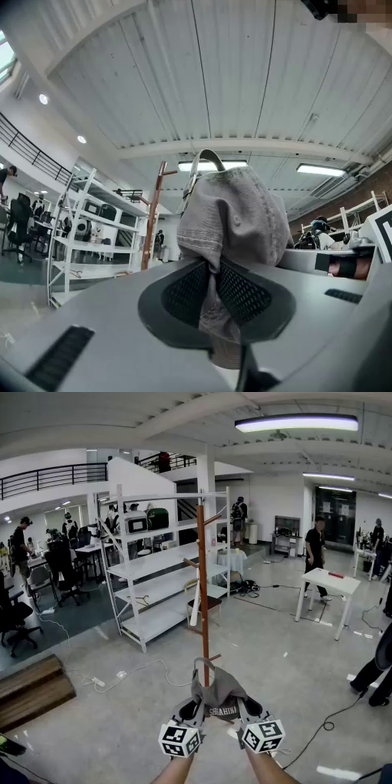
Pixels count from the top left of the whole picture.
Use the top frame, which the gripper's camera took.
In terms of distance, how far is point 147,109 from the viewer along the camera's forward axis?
155.4 cm

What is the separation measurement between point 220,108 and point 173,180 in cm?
231.4

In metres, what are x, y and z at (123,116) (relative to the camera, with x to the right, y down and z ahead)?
(-1.195, -1.260, 1.655)

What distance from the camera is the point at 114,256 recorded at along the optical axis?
385.8 centimetres

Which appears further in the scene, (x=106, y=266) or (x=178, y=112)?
(x=106, y=266)

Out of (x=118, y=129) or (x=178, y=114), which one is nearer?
(x=178, y=114)

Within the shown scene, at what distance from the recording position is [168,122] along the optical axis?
1742mm

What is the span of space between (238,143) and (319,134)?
149.2 cm

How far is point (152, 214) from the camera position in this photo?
653mm

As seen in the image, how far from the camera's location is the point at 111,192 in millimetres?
1751

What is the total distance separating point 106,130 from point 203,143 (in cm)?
183.9

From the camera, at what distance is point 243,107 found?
1352mm

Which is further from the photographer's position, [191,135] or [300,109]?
[191,135]

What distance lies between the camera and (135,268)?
89.93 inches

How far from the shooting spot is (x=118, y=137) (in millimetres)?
2066

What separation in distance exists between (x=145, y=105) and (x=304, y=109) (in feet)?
7.435

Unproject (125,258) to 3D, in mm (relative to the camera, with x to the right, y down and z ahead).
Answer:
(-2684, 2318, 4080)
